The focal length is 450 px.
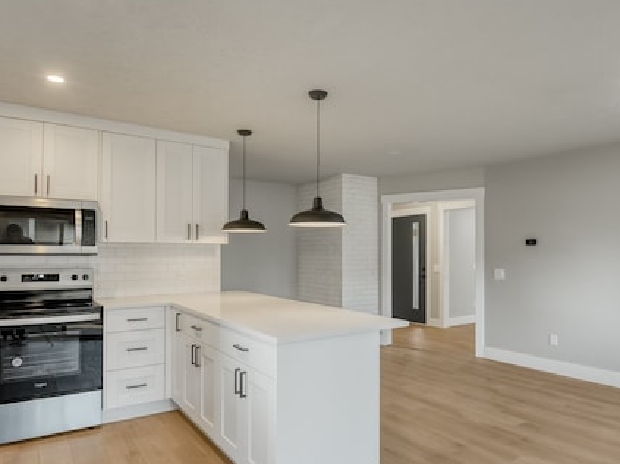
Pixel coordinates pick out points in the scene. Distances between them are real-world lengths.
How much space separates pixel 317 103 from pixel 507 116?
1.55 m

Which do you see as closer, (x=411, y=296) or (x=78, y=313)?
(x=78, y=313)

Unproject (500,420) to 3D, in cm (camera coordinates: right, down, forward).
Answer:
(154, 152, 347)

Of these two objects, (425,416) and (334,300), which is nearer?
(425,416)

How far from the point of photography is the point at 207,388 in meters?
3.04

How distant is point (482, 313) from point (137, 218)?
4142 mm

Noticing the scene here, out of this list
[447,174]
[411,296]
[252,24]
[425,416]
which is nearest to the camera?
[252,24]

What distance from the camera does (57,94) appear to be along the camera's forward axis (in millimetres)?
3366

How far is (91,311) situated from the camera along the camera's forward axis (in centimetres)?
347

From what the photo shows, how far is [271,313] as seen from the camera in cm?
295

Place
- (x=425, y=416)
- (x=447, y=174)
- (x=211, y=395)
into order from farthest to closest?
1. (x=447, y=174)
2. (x=425, y=416)
3. (x=211, y=395)

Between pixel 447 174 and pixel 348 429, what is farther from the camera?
pixel 447 174

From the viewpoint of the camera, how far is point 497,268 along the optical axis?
542cm

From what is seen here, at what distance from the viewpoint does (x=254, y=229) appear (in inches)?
150

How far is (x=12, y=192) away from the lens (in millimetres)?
3637

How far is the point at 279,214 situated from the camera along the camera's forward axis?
7.04m

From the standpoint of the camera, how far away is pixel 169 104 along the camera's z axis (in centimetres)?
353

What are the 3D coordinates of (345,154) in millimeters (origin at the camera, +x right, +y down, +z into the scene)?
(404, -857, 5067)

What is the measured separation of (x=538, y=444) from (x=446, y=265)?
5.07 meters

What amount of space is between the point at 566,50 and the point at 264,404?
8.23ft

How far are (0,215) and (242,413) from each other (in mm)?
2457

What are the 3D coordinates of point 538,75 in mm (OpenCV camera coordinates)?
(1433, -976, 2792)

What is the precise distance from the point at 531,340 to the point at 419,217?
12.3 ft
